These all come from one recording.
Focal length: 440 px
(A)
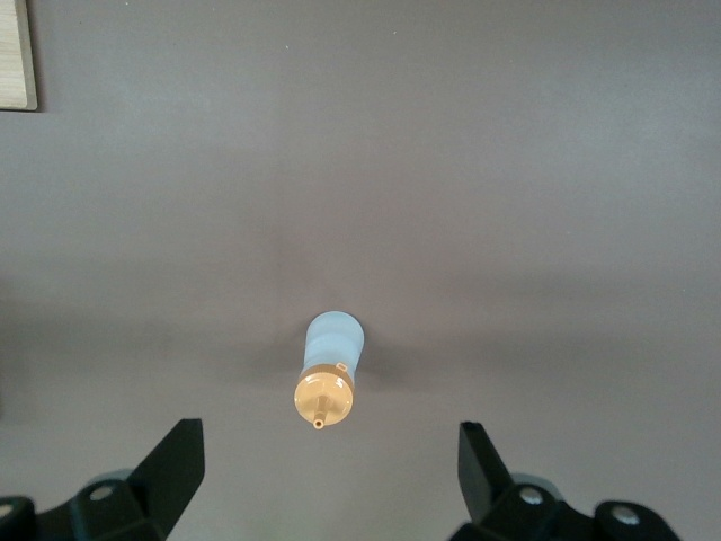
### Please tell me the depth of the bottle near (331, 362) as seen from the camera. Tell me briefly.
I'd estimate 416 millimeters.

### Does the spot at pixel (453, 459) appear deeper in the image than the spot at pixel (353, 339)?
Yes

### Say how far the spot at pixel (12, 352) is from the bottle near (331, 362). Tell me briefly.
I'd say 437 millimeters.

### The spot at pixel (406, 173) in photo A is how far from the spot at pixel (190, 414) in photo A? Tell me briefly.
It comes to 411 millimeters.

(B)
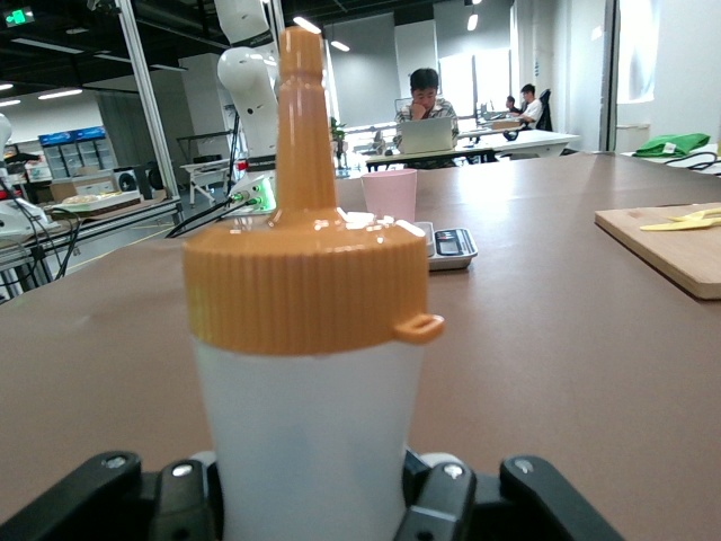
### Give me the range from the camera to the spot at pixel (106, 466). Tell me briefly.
Around 97 millimeters.

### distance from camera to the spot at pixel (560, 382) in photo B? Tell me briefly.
300 millimeters.

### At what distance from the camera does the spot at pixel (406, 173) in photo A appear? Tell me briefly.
Close to 502 millimeters.

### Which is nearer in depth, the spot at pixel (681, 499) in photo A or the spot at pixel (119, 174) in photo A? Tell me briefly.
The spot at pixel (119, 174) in photo A sits closer.

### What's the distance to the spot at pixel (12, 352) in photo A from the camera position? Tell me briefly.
Roughly 550 millimeters.

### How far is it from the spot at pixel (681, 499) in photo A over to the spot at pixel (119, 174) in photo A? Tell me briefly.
About 836 millimeters, straight-line.

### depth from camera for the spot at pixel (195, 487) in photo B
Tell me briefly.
Roughly 102 millimeters.

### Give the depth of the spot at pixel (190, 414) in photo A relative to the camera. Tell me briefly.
566 millimeters from the camera.

